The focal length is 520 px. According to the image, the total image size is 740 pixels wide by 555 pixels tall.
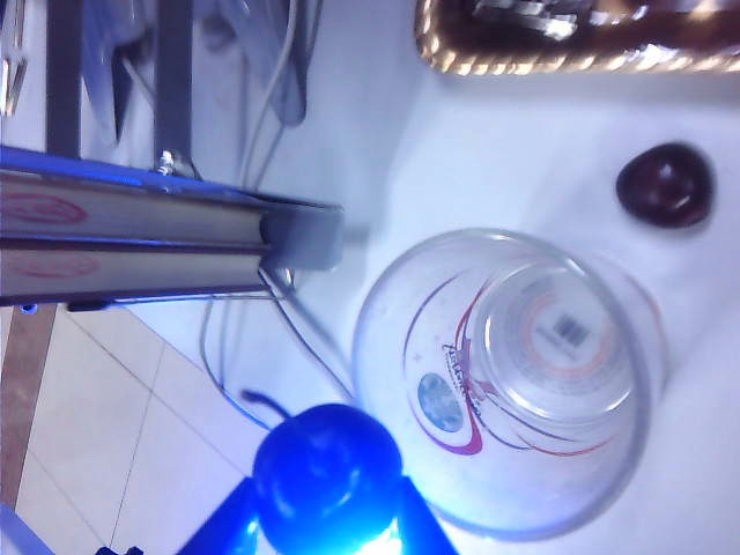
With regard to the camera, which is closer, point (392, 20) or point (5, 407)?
point (392, 20)

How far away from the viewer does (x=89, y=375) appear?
1.723 m

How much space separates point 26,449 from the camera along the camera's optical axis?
2.003m

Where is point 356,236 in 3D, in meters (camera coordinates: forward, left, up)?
(0.271, 0.010, 0.020)

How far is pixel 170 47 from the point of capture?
259 millimetres

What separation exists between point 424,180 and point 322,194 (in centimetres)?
6.3

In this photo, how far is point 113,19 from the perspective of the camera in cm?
33.6

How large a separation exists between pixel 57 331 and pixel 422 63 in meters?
1.973

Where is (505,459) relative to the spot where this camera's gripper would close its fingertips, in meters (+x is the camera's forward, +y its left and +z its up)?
(0.082, -0.052, -0.025)

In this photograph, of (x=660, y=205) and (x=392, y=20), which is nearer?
(x=660, y=205)

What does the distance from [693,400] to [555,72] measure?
0.423 ft

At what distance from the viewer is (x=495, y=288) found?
0.734 feet

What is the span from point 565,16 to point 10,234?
0.676ft

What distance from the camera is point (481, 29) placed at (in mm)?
208

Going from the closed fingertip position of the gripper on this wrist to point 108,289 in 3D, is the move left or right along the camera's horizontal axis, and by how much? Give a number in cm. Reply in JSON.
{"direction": "left", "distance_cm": 9.4}

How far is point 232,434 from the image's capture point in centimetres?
133.6

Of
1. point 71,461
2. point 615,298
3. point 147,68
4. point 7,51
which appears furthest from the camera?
point 71,461

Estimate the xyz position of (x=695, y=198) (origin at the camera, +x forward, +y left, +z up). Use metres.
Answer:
(0.174, -0.105, 0.025)

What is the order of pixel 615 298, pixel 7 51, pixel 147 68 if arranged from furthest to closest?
pixel 7 51 → pixel 147 68 → pixel 615 298

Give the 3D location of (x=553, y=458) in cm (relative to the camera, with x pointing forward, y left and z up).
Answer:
(18.1, -6.1, -6.3)

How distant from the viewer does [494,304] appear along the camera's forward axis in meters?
0.224

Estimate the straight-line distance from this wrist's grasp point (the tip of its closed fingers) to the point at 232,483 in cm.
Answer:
139.0

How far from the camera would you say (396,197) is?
10.13 inches

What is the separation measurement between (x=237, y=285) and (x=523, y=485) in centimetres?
16.0

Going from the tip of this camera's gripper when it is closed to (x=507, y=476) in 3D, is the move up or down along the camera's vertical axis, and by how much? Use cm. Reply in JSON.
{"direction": "down", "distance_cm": 2.5}

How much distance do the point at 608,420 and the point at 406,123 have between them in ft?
0.515

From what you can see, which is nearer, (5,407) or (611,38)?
(611,38)
